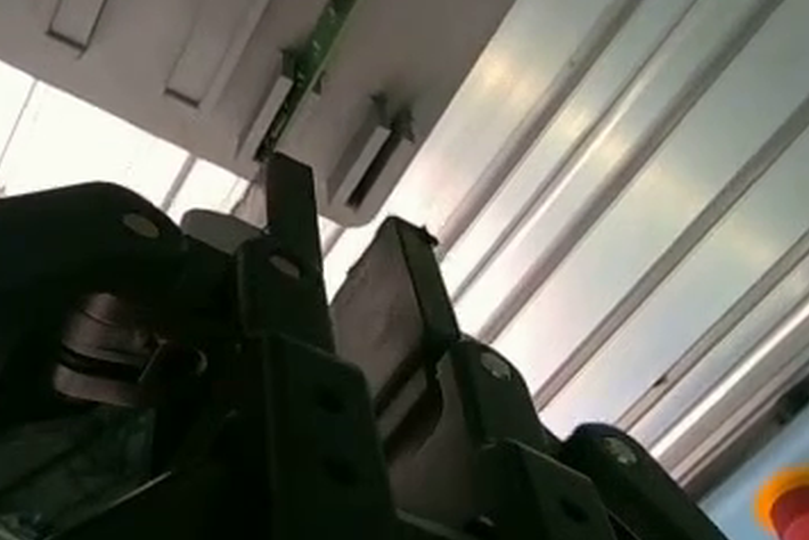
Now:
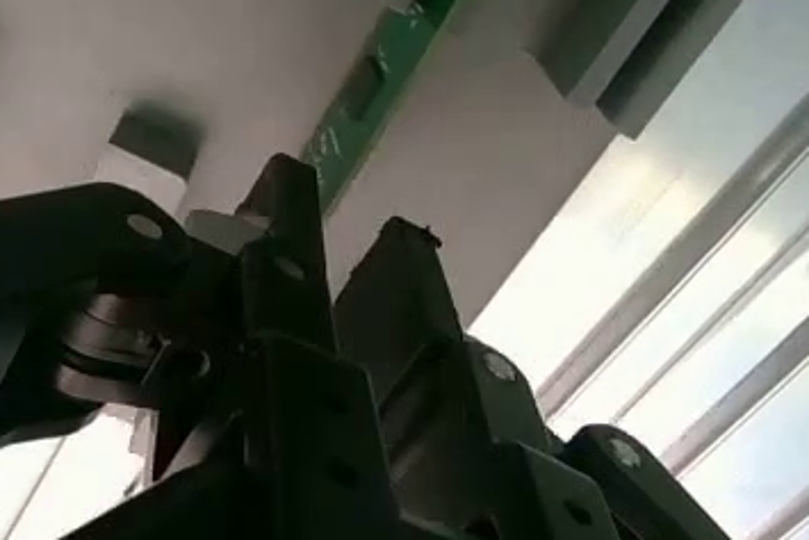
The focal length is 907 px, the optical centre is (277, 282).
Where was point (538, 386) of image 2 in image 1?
[502, 141]
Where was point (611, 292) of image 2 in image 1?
[549, 68]
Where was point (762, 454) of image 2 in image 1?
[656, 196]
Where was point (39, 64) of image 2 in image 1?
out of view
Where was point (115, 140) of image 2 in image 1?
out of view
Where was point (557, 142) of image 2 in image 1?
out of view
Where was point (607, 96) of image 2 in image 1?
out of view
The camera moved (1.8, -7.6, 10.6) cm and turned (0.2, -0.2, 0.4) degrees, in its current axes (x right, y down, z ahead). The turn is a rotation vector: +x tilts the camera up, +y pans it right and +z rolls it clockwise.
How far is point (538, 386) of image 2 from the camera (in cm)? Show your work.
Same point in image 1: (502, 141)
Lens distortion: small
Corrected for the turn = (502, 141) rotated by (-0.2, 0.2, -0.4) degrees = (504, 143)
Disparity in y = 143 - 386 = -243 px
Pixels from centre = 143 - 282 = -139 px
Depth = (focal length · move down - pixels from centre · move ahead) / disparity = (907 · (-7.6) - (-139) · 10.6) / (-243) = (-6893.2 - (-1473.4)) / (-243) = -5419.8 / (-243) = 22.3 cm
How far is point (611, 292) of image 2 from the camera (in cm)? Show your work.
Same point in image 1: (549, 68)
Lens distortion: small
Corrected for the turn = (549, 68) rotated by (-0.2, 0.2, -0.4) degrees = (551, 69)
Disparity in y = 69 - 292 = -223 px
Pixels from centre = 69 - 282 = -213 px
Depth = (focal length · move down - pixels from centre · move ahead) / disparity = (907 · (-7.6) - (-213) · 10.6) / (-223) = (-6893.2 - (-2257.8)) / (-223) = -4635.4 / (-223) = 20.8 cm
